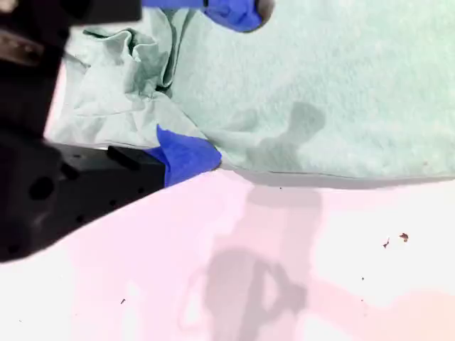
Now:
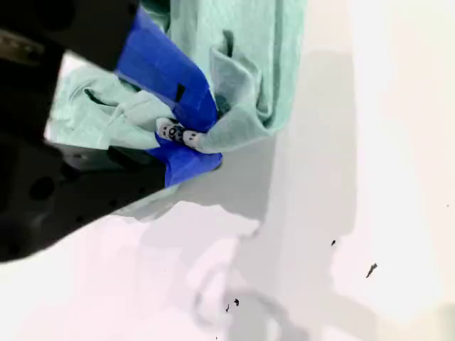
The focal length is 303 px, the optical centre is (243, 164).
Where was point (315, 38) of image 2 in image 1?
out of view
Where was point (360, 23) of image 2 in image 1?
out of view
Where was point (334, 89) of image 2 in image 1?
out of view
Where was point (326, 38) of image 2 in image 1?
out of view
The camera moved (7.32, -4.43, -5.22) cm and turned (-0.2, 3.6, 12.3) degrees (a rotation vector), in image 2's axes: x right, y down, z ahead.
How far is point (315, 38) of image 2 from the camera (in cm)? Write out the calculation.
In image 1: out of view, so can't triangulate
Depth by eye ~ 17.8 cm
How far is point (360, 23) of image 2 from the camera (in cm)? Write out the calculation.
In image 1: out of view, so can't triangulate
Depth by eye ~ 16.6 cm
